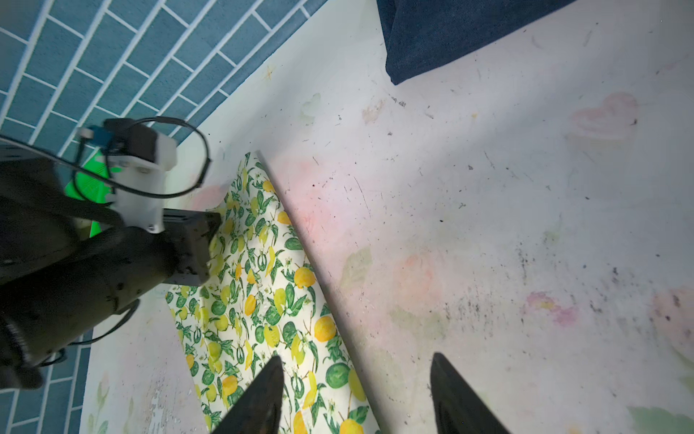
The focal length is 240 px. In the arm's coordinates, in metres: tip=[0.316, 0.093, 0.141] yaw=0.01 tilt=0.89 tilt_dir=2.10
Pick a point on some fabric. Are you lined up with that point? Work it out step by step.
Fabric: pixel (256, 314)
Where the gripper would land if lowered vertically: (434, 329)
Error right in the picture ≈ -0.203 m
Error up in the picture ≈ 0.005 m
Picture right, in the arm's axes = (cos(yaw), sin(yaw)) = (cos(0.01), sin(0.01)) = (1.000, 0.010)
Picture up, in the arm's axes = (-sin(yaw), cos(yaw)) = (-0.010, 1.000)
Move = error right × picture right + error up × picture up = -0.203 × (1.000, 0.010) + 0.005 × (-0.010, 1.000) = (-0.203, 0.003) m
Goal = tip + move = (0.316, 0.093) + (-0.203, 0.003) = (0.113, 0.096) m
Distance to move = √((-0.203)² + 0.003²) = 0.203 m
Lined up (within 0.02 m)? 0.203 ≥ 0.02, so no
